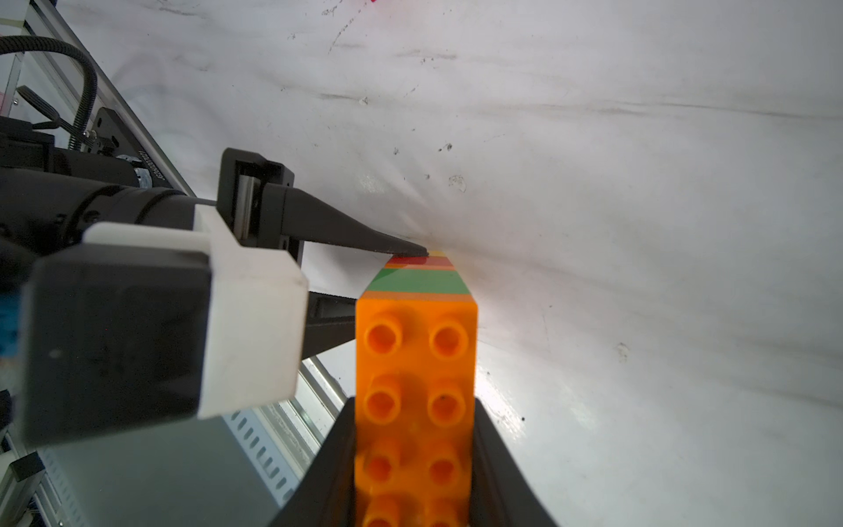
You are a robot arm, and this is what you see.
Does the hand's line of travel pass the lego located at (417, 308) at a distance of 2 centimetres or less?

no

